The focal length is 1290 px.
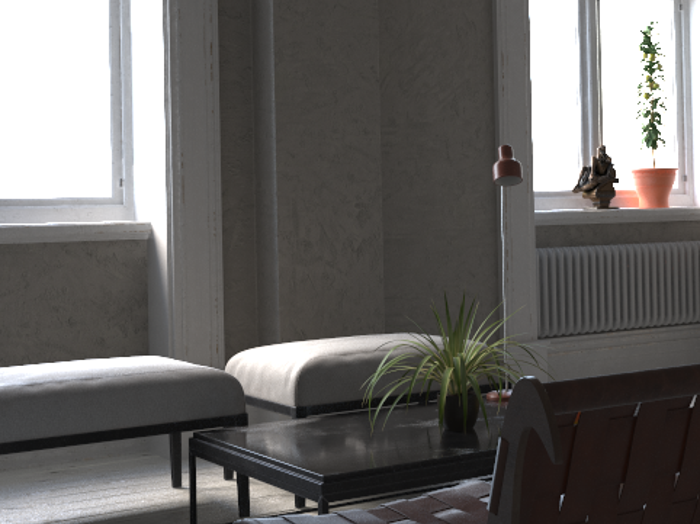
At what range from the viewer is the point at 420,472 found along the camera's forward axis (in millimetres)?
3271

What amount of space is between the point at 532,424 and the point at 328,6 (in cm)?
377

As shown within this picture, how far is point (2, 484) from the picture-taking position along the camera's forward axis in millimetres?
4757

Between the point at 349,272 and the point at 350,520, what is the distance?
112 inches

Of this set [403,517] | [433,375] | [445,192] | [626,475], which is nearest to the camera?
[626,475]

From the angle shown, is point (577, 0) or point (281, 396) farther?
point (577, 0)

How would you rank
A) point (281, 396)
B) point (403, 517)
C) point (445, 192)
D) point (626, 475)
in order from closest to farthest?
point (626, 475) → point (403, 517) → point (281, 396) → point (445, 192)

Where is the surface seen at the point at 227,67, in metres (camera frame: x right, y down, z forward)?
(-0.48, -0.77, 5.16)

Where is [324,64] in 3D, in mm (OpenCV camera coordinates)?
(-100, -784, 5134)

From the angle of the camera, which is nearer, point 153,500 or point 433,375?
point 433,375

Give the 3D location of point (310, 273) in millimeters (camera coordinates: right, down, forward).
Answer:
(-152, 44, 5127)

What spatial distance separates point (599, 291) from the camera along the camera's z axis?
20.5 ft

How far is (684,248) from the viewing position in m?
6.50

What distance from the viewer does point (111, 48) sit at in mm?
5350

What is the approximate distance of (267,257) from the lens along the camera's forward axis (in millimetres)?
5138

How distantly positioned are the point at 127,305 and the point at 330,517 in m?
2.93

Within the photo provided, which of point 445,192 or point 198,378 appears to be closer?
point 198,378

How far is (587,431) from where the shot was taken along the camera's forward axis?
1.71 m

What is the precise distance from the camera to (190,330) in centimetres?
509

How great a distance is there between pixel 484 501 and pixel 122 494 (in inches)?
89.5

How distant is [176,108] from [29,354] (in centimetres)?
107

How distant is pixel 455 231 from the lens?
5.67 m

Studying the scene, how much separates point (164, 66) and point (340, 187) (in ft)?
2.69
